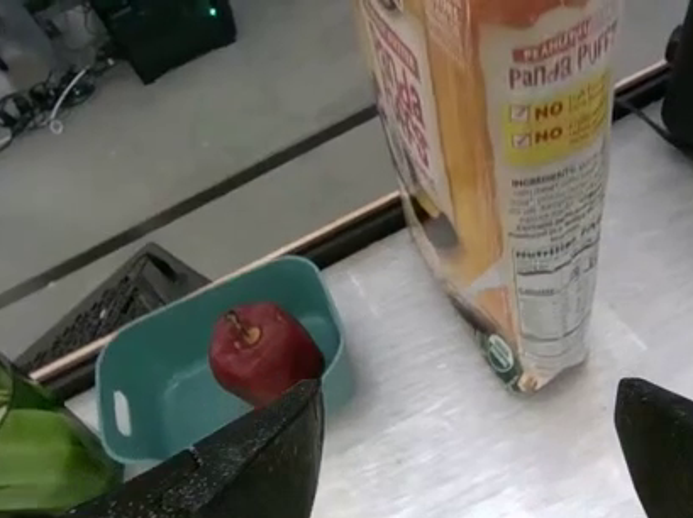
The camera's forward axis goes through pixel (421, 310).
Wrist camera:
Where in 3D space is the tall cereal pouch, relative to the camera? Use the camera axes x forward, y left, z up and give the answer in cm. (15.7, -2.0, 7.0)
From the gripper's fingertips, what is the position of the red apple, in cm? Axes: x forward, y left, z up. (20.3, 9.9, -0.5)
